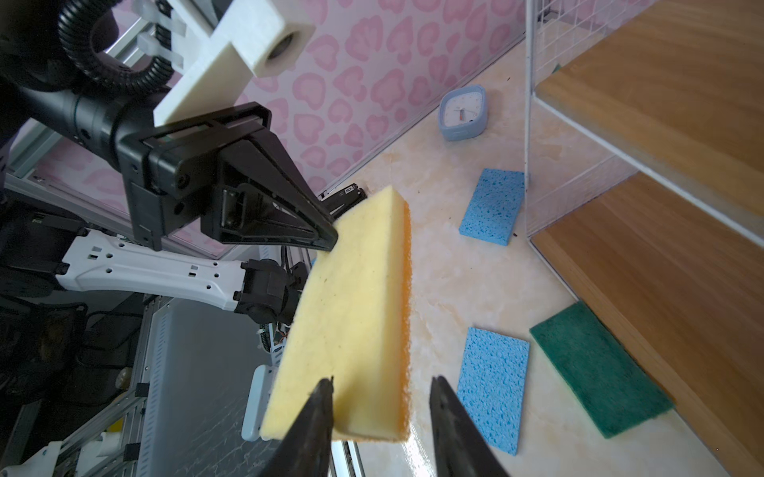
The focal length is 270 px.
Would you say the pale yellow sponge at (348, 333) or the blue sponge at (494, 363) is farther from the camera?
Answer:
blue sponge
